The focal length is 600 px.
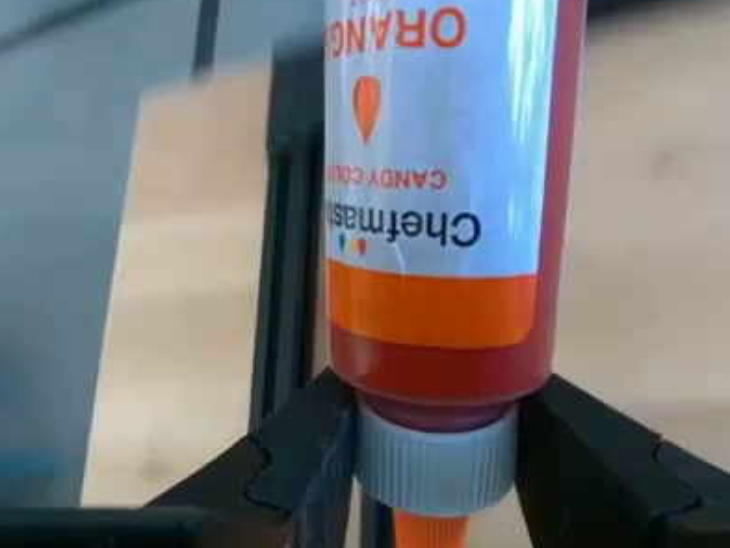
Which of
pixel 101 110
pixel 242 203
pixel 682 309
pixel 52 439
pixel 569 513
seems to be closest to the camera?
pixel 569 513

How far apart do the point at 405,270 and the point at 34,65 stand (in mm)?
2286

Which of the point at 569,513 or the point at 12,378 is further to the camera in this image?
the point at 12,378

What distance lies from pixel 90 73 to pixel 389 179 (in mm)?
2025

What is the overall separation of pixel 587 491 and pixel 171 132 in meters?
0.376

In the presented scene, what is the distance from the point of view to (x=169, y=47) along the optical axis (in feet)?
5.557

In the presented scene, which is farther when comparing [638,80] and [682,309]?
[638,80]

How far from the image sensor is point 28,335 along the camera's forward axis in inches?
61.79

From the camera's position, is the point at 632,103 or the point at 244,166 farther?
the point at 244,166

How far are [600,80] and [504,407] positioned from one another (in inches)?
9.28

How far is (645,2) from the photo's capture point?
28.0cm

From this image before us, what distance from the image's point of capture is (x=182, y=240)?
1.154ft

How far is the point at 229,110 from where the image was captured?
1.224ft

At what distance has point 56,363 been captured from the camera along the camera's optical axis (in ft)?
4.905

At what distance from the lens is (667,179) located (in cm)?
25.2

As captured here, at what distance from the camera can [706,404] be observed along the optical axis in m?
0.221

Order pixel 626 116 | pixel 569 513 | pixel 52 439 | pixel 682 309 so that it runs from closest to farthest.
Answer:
1. pixel 569 513
2. pixel 682 309
3. pixel 626 116
4. pixel 52 439

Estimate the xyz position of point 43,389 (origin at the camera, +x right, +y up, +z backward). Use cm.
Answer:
(-80.9, -29.0, -148.6)

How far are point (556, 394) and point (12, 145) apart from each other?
2.165 metres

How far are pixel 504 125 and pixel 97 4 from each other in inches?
87.18

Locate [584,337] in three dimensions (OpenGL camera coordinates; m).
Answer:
(0.090, -0.026, -0.247)

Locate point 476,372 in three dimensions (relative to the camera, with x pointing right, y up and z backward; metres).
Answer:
(0.015, -0.013, -0.082)

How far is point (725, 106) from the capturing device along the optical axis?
0.826ft
